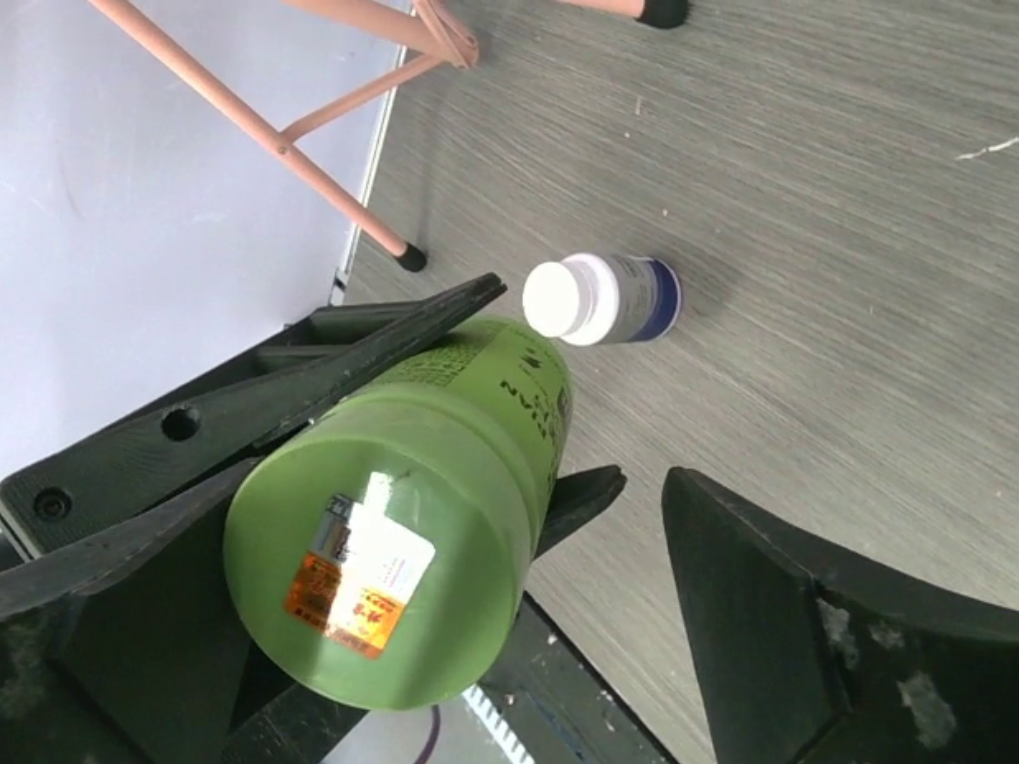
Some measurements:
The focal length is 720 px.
For a 21 millimetres opening, is the white bottle narrow enough? Reply YES or NO. -> NO
Report the depth value at the white bottle. Use mm. -> 370
